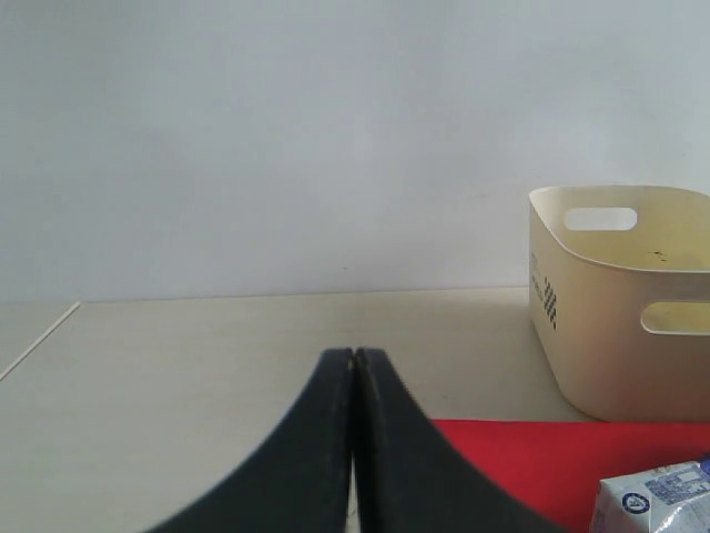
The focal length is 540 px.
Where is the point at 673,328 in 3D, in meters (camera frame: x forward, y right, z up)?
(0.530, 0.308, -0.083)

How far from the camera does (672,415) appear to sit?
1.314ft

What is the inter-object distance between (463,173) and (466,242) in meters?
0.084

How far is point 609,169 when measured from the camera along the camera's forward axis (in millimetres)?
601

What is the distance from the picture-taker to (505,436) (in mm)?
398

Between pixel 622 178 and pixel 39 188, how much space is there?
0.653m

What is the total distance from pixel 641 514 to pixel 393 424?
219mm

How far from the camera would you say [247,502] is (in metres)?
0.063

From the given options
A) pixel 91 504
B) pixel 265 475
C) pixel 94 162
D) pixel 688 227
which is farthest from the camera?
pixel 94 162

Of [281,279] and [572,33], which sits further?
[281,279]

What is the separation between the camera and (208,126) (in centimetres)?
59.4

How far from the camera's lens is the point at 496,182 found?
610 millimetres

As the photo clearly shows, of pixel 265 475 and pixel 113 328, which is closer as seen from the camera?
pixel 265 475

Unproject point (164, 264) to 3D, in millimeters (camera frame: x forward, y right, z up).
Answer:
(661, -227, -28)

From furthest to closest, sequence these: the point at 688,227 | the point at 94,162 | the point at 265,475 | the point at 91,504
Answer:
the point at 94,162 > the point at 688,227 > the point at 91,504 > the point at 265,475

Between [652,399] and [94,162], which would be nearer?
[652,399]

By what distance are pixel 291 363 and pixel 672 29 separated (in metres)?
0.499

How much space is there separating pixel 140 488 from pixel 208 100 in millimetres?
377

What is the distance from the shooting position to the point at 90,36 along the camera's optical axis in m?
0.562

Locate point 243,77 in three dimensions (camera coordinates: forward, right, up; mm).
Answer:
(573, -114, 172)

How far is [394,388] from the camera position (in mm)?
97

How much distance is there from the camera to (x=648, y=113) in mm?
577

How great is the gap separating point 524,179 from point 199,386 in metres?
0.402
